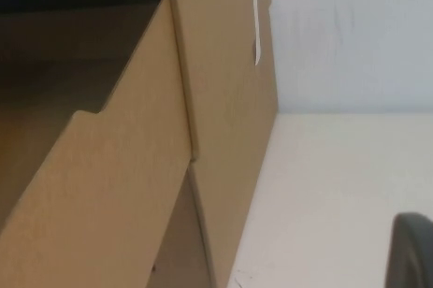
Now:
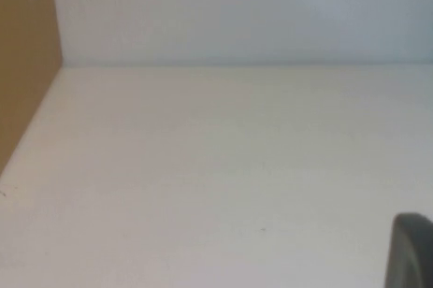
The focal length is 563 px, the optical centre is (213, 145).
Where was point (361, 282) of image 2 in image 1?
out of view
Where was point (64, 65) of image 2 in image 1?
[280, 111]
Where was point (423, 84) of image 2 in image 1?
out of view
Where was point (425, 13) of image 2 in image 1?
out of view
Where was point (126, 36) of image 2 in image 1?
[345, 82]
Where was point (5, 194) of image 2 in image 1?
[241, 286]
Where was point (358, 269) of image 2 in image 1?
out of view
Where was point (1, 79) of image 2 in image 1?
[235, 165]
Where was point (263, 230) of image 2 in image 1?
out of view
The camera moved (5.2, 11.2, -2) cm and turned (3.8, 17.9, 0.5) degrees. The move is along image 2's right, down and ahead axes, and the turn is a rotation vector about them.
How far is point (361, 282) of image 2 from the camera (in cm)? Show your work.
Same point in image 1: out of view, so can't triangulate
Depth by eye ≈ 38.3 cm
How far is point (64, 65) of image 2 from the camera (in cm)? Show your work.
Same point in image 1: (280, 111)
Lens distortion: small
Corrected for the turn = (280, 111) rotated by (-3.8, -17.9, -0.5) degrees = (102, 149)
Disparity in y = 149 − 65 = 84 px
Pixels from centre = 149 − 145 = 4 px
Depth = (focal length × move down − pixels from centre × move ahead) ÷ disparity = (563 × 11.2 − 4 × (-2)) ÷ 84 = (6305.6 − (-8)) ÷ 84 = 6313.6 ÷ 84 = 75.2 cm
